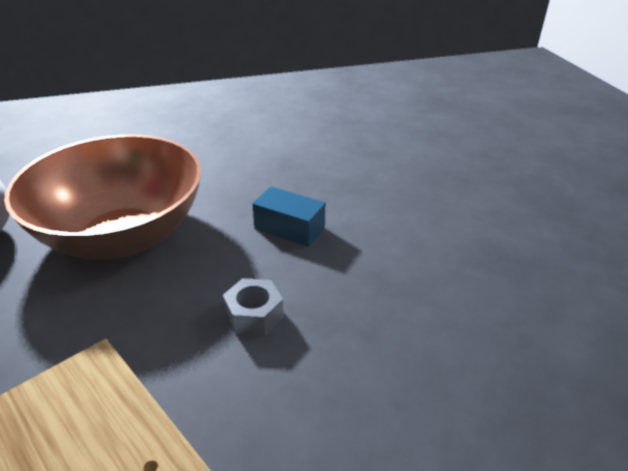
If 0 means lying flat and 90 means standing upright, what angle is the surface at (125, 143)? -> 75 deg
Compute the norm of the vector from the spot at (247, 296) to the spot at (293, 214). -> 9 cm
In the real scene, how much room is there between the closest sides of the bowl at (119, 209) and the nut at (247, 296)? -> 8 cm
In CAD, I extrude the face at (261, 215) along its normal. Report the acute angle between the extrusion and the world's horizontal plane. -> 0 deg
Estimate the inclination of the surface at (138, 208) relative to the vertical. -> 84 deg
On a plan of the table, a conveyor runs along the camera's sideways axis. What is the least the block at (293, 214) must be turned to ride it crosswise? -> 63 deg
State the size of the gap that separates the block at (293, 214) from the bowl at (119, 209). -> 5 cm
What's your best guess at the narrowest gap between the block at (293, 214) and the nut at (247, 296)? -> 7 cm
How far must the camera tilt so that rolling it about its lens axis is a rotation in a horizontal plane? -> 53 deg
